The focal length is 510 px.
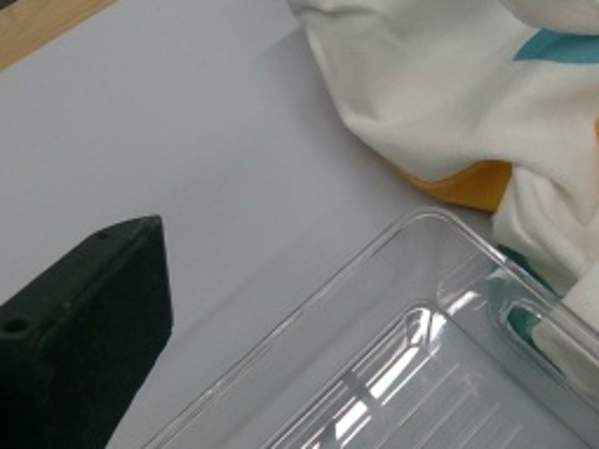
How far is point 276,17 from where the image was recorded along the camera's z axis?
0.307m

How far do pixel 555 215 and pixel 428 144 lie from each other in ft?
0.189

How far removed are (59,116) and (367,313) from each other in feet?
0.687

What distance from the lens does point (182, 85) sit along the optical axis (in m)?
0.293

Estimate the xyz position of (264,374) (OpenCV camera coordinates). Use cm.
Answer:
(-1.4, 6.0, 20.7)

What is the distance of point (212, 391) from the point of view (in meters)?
0.205

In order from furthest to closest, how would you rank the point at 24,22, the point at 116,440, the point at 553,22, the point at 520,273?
the point at 24,22
the point at 116,440
the point at 553,22
the point at 520,273

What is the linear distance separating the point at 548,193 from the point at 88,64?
0.270m

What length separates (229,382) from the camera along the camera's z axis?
20.7 centimetres

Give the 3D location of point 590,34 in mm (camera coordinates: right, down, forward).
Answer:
(115, -75, 189)

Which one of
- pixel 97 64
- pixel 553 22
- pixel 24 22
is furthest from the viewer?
pixel 24 22

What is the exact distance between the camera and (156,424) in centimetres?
20.7

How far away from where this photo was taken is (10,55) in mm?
360

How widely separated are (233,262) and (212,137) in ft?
0.244

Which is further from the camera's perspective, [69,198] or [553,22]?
[69,198]

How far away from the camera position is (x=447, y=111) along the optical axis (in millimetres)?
222

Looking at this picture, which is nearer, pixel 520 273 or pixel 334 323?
pixel 520 273

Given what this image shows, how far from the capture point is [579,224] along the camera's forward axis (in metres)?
0.183

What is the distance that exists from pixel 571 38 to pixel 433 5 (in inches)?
2.55

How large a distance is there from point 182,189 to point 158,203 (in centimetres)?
1.3

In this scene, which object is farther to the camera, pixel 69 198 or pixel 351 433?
pixel 69 198

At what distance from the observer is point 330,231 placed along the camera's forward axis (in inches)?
9.17

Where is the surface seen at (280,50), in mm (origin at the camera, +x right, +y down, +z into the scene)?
(-10, -101, 294)
